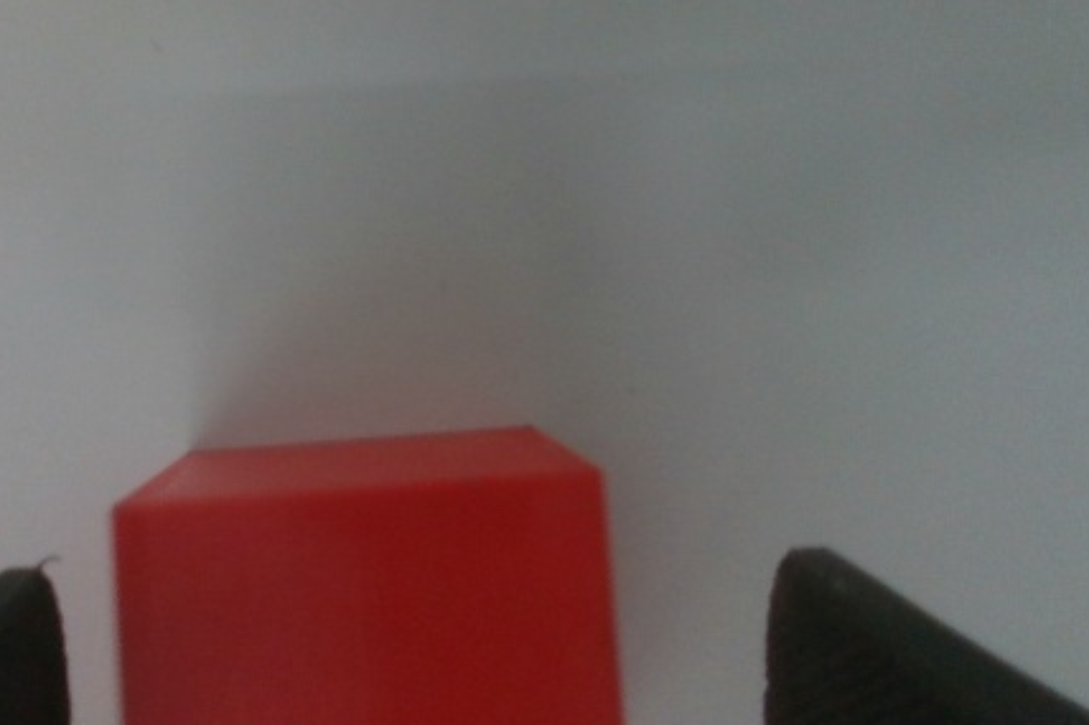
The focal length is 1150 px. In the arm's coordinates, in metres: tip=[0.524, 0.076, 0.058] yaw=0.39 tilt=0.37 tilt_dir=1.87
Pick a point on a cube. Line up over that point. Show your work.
Cube: at (362, 634)
Spot straight below the gripper: (421, 629)
Gap right in the image ≈ -0.006 m
Gap up in the image ≈ -0.001 m
Image right, in the arm's axes = (cos(yaw), sin(yaw)) = (cos(0.39), sin(0.39)) = (0.925, 0.380)
Image up, in the arm's axes = (-sin(yaw), cos(yaw)) = (-0.380, 0.925)
Move = gap right × image right + gap up × image up = -0.006 × (0.925, 0.380) + (-0.001) × (-0.380, 0.925) = (-0.005, -0.003) m
Target = tip + move = (0.524, 0.076) + (-0.005, -0.003) = (0.519, 0.073) m
Distance to move = √((-0.005)² + (-0.003)²) = 0.006 m
Already lined up (within 0.02 m)? 0.006 < 0.02, so yes
